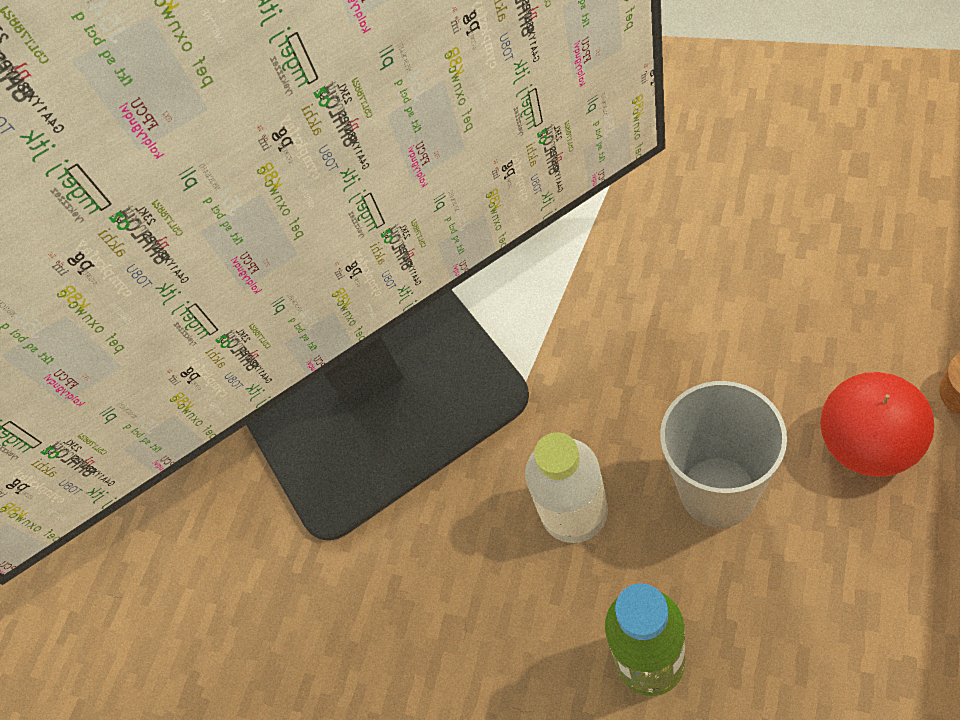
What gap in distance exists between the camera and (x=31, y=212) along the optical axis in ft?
1.580

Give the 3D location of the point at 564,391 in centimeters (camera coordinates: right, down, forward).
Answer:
(7.1, 2.7, 77.7)

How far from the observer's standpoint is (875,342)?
744mm

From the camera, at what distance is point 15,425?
22.79 inches

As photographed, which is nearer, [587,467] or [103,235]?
[103,235]

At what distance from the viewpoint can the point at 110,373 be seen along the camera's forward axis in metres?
0.593

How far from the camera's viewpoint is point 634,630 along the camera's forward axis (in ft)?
1.742

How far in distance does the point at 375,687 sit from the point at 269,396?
232 millimetres

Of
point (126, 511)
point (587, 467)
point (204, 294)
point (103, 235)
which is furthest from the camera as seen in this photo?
point (126, 511)

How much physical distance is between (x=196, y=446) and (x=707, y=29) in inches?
71.47

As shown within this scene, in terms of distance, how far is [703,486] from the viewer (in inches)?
23.83

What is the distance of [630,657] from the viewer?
0.560m

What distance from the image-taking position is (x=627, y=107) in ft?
2.283

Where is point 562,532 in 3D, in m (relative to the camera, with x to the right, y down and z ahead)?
(0.062, 0.130, 0.693)

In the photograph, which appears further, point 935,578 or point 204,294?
point 935,578

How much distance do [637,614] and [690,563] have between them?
165 millimetres

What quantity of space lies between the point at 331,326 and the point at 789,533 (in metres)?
0.374
